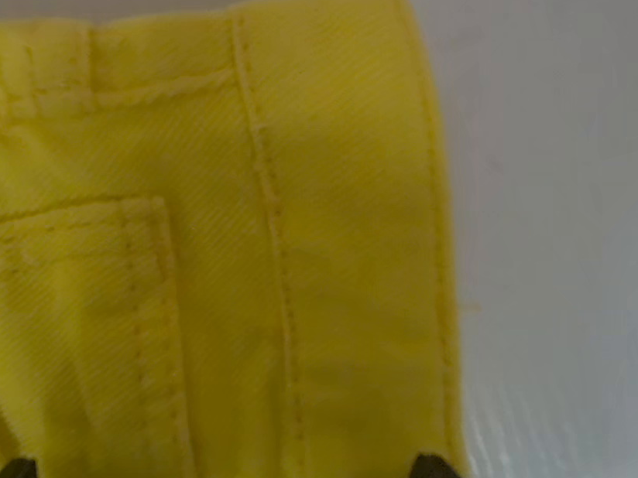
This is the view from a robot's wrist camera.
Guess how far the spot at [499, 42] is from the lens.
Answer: 0.116 m.
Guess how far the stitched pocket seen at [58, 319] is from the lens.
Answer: 0.091 m.
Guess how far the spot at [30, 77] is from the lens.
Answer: 0.084 m.
